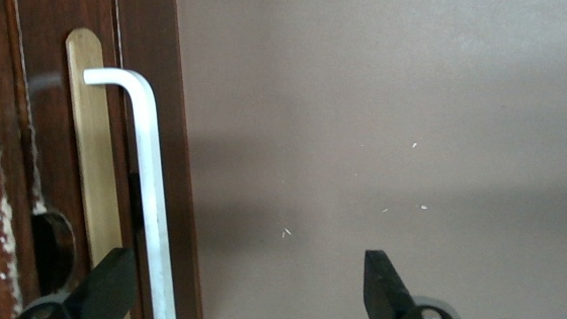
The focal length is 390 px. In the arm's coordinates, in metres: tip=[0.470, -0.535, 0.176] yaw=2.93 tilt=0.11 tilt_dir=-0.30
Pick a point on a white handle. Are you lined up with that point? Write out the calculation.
White handle: at (139, 88)
Where the gripper would land: (285, 176)
Error right in the image ≈ -0.057 m
Error up in the image ≈ 0.078 m
Image right, in the arm's axes = (cos(yaw), sin(yaw)) = (cos(2.93), sin(2.93)) = (-0.978, 0.210)
Image up, in the arm's axes = (-sin(yaw), cos(yaw)) = (-0.210, -0.978)
Move = error right × image right + error up × image up = -0.057 × (-0.978, 0.210) + 0.078 × (-0.210, -0.978) = (0.039, -0.088) m
New position = tip + move = (0.470, -0.535) + (0.039, -0.088) = (0.509, -0.623) m
Length of the move = √(0.039² + (-0.088)²) = 0.096 m
Lined up (within 0.02 m)? 0.096 ≥ 0.02, so no
